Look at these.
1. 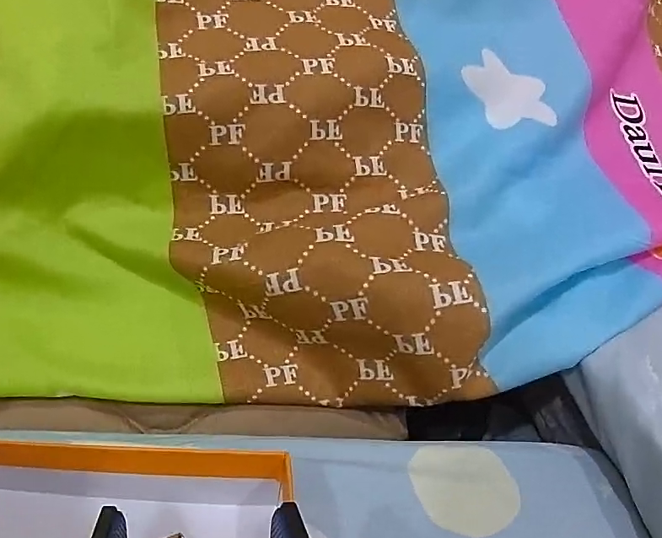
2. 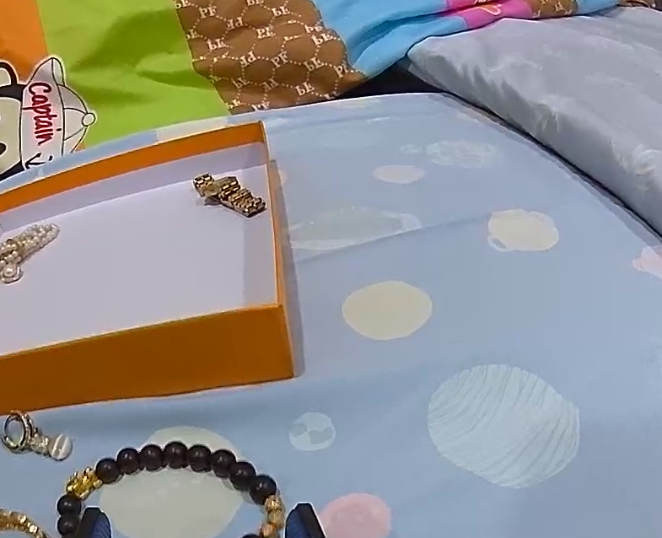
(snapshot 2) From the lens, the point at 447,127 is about 37.2 centimetres away.
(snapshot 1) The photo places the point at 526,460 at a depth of 22.1 centimetres.
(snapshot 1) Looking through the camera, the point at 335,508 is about 18.6 centimetres away.
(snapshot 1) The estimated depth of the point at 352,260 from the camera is 24.1 centimetres.
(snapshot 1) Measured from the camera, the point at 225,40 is 26.5 centimetres away.
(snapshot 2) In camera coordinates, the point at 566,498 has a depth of 12.8 centimetres.
